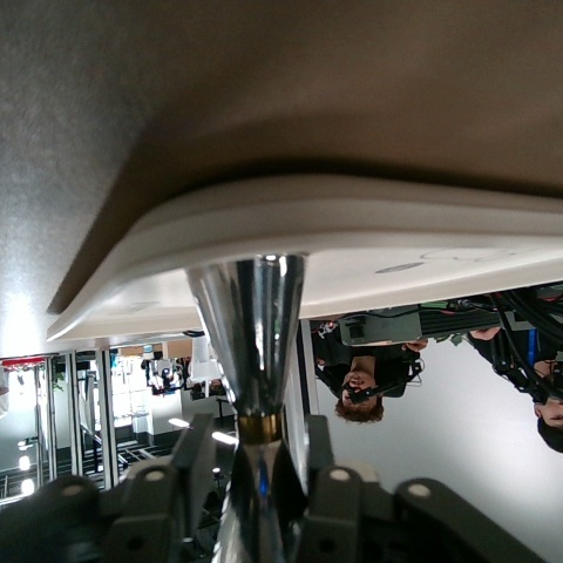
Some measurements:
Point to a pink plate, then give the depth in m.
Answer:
I don't see the pink plate anywhere in the frame.
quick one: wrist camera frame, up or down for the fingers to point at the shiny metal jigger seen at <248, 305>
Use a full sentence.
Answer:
In the camera picture, the jaws need to travel toward the shiny metal jigger seen at <248, 305> by going up.
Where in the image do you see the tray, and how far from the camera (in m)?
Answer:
<399, 228>, 0.076 metres
